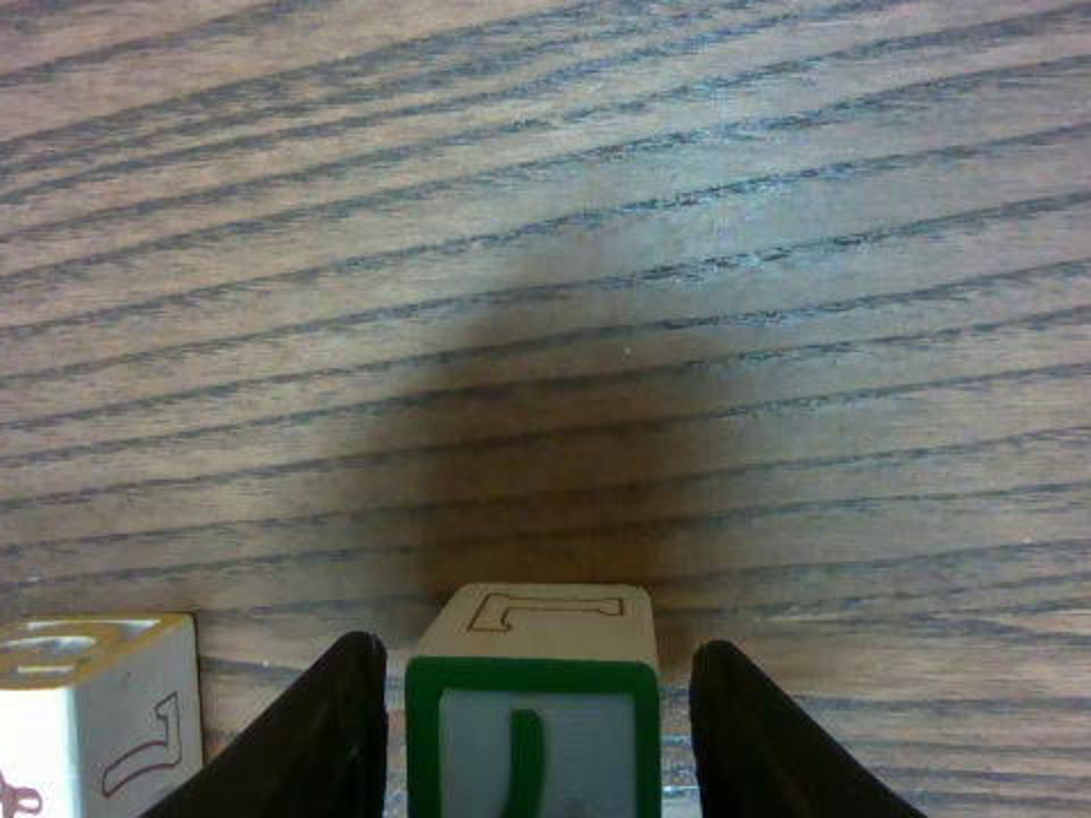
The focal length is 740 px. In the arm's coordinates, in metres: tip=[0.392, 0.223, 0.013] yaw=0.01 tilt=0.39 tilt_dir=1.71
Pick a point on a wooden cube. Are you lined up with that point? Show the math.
Wooden cube: at (535, 666)
Going straight down, the gripper lands at: (555, 676)
Gap right in the image ≈ -0.001 m
Gap up in the image ≈ 0.009 m
Image right, in the arm's axes = (cos(yaw), sin(yaw)) = (cos(0.01), sin(0.01)) = (1.000, 0.010)
Image up, in the arm's axes = (-sin(yaw), cos(yaw)) = (-0.010, 1.000)
Move = gap right × image right + gap up × image up = -0.001 × (1.000, 0.010) + 0.009 × (-0.010, 1.000) = (-0.001, 0.009) m
Goal = tip + move = (0.392, 0.223) + (-0.001, 0.009) = (0.391, 0.232) m
Distance to move = √((-0.001)² + 0.009²) = 0.009 m
Lined up (within 0.02 m)? 0.009 < 0.02, so yes
